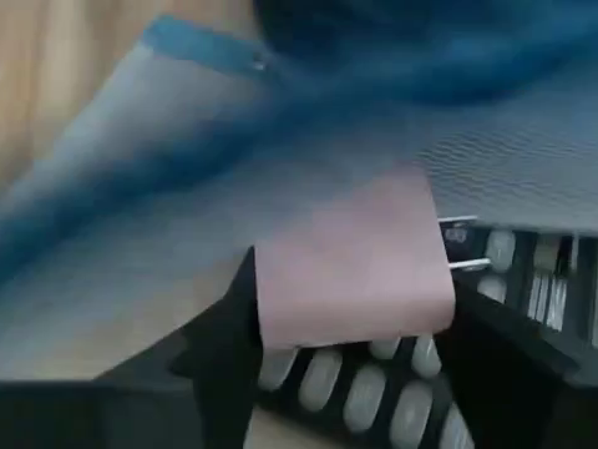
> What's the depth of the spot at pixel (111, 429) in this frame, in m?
about 0.039 m
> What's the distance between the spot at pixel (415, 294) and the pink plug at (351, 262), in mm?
about 17 mm
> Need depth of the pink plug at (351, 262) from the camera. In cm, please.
about 9.7 cm
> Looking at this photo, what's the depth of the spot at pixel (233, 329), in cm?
about 7.6 cm
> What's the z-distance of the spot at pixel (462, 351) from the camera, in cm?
about 8.7 cm
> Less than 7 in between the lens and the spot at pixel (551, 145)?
yes
